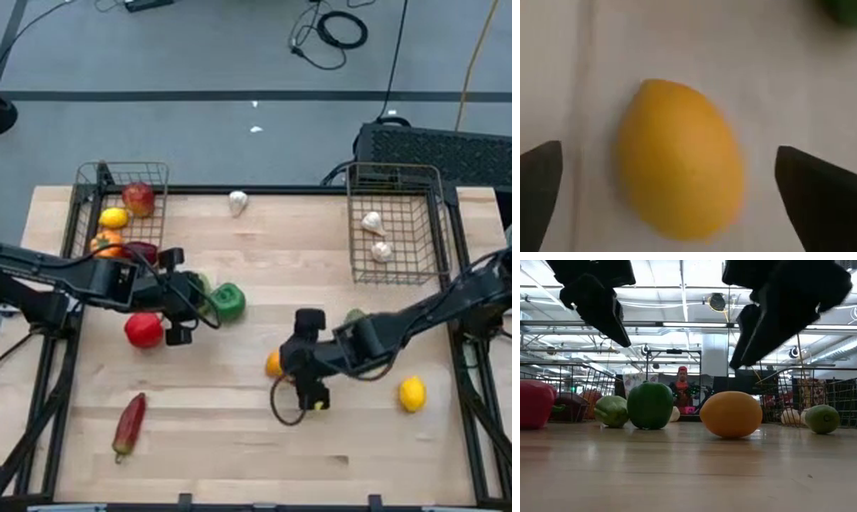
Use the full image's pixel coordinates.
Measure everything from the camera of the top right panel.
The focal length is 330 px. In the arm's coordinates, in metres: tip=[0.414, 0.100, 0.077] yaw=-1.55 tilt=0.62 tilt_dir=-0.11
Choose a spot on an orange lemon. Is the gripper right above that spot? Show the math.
Orange lemon: pixel (679, 158)
Spot straight below the gripper: (660, 162)
Offset right in the image ~ 0.008 m
Offset up in the image ~ 0.002 m
Image right, in the arm's axes = (cos(yaw), sin(yaw)) = (cos(-1.55), sin(-1.55)) = (0.021, -1.000)
Image up, in the arm's axes = (-sin(yaw), cos(yaw)) = (1.000, 0.021)
Move = offset right * image right + offset up * image up = 0.008 * (0.021, -1.000) + 0.002 * (1.000, 0.021) = (0.002, -0.008) m
Target = tip + move = (0.414, 0.100) + (0.002, -0.008) = (0.416, 0.092) m
Length of the move = sqrt(0.002**2 + (-0.008)**2) = 0.008 m
Lined up (within 0.02 m)? 0.008 < 0.02, so yes
